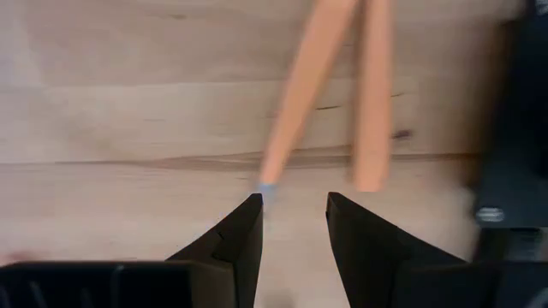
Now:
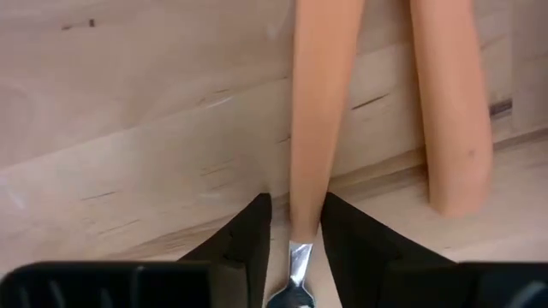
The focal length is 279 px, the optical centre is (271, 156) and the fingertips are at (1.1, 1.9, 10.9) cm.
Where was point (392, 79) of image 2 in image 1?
[346, 98]
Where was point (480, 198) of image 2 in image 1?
[377, 183]
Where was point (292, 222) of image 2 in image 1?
[262, 167]
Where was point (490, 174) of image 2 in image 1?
[386, 172]
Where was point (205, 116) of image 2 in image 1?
[230, 89]
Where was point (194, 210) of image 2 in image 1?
[205, 145]
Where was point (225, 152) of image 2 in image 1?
[234, 114]
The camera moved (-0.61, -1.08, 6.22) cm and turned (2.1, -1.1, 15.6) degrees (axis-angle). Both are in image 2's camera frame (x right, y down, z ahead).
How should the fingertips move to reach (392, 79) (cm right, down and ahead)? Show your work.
Match in image 1: (346, 98)
Lens distortion: small
Corrected for the turn = (346, 98) rotated by (-2.1, 1.1, -15.6) degrees = (334, 90)
Parallax in x = 334 − 392 = -58 px
Pixels from centre = 334 − 271 = 63 px
Depth = (focal length × move right − pixels from centre × move ahead) / parallax = (279 × (-0.61) − 63 × 6.22) / (-58) = (-170.19 − 391.86) / (-58) = -562.05 / (-58) = 9.7 cm
Right of the camera = (x − centre x) × depth / focal length = (392 − 271) × 9.7 / 279 = 4.2 cm
Down from the camera = (y − centre y) × depth / focal length = (79 − 156) × 9.7 / 279 = -2.7 cm
Offset = (right, down, depth) − fingertips = (4.2, -2.7, 9.7) − (1.1, 1.9, 10.9) = (3.1, -4.6, -1.2) cm
Between the fingers? no
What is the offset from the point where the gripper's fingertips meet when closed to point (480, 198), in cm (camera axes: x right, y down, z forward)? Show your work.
Match in image 1: (377, 183)
Lens distortion: small
Corrected for the turn = (377, 183) rotated by (-2.1, 1.1, -15.6) degrees = (388, 163)
Parallax in x = 388 − 480 = -92 px
Pixels from centre = 388 − 271 = 117 px
Depth = (focal length × move right − pixels from centre × move ahead) / parallax = (279 × (-0.61) − 117 × 6.22) / (-92) = (-170.19 − 727.74) / (-92) = -897.93 / (-92) = 9.8 cm
Right of the camera = (x − centre x) × depth / focal length = (480 − 271) × 9.8 / 279 = 7.3 cm
Down from the camera = (y − centre y) × depth / focal length = (198 − 156) × 9.8 / 279 = 1.5 cm
Offset = (right, down, depth) − fingertips = (7.3, 1.5, 9.8) − (1.1, 1.9, 10.9) = (6.2, -0.4, -1.1) cm
Between the fingers? no
